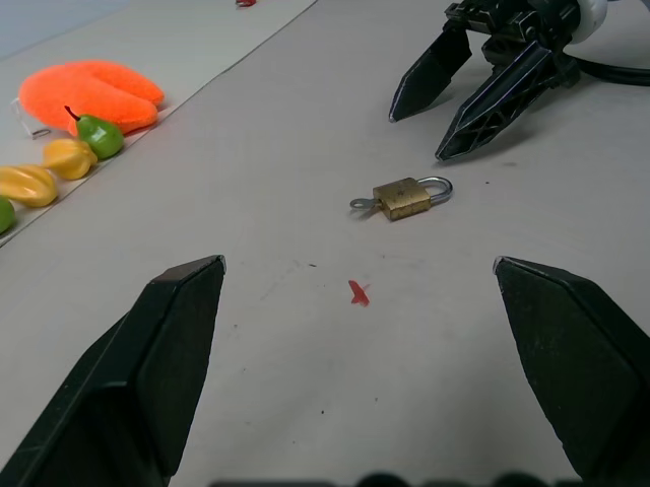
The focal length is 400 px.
What's the camera depth reading for the spot at pixel (267,276)? (Unit: cm) Leave out the unit. 19.4
I'd like the distance from the camera to the spot at pixel (75,119). (Unit: cm) Leave out the unit. 28.7
Please tell me the depth of the spot at pixel (63,111) as seen from the camera. (Unit: cm) Leave out the unit. 31.2
distance camera the spot at pixel (391,333)
(Unit: cm) Leave out the unit. 16.3
What's the distance from my viewpoint to the spot at pixel (616,447)? (Unit: cm) Leave out the unit. 6.3
So how far away from us is the spot at pixel (363,402) in this picture? (Unit: cm) Leave out the unit. 14.3
Estimate depth: the spot at pixel (501,96). (Unit: cm) Leave out the unit. 21.3
